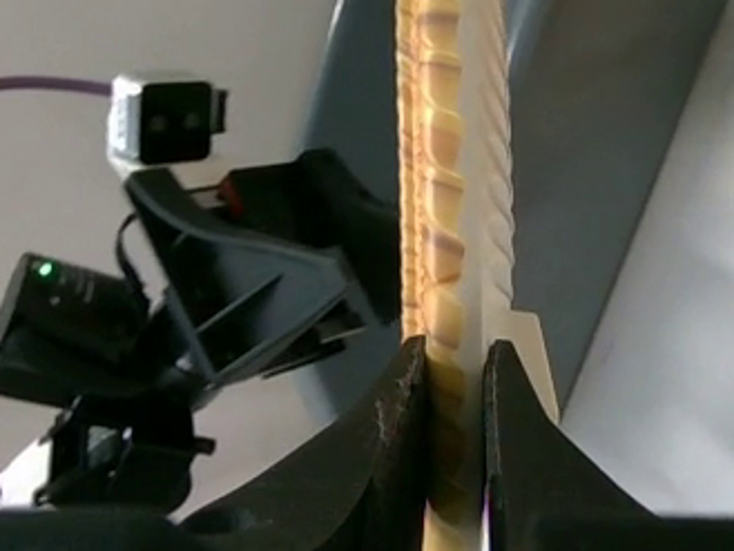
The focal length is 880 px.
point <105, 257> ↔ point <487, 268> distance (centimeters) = 76.6
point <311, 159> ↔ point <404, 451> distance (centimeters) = 36.8
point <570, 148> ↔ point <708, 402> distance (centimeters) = 16.7
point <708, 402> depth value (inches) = 18.9
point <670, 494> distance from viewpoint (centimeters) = 49.7
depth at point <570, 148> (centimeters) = 50.1
